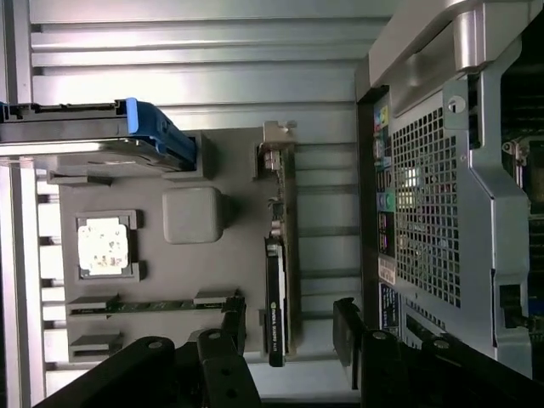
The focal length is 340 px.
- Which way, left or right, should the gpu be dragged across the image to reach the tray at (171, 275)?
- left
- In the picture, would the silvery metal bracket be moved right or left to get to the tray at (171, 275)?
- left
- At a 1.8 inches opening, is the rounded grey block at (194, 215) too wide for the gripper fingers?
- no
- To end up at the rounded grey block at (194, 215), should the gpu be nudged left or right?
- left
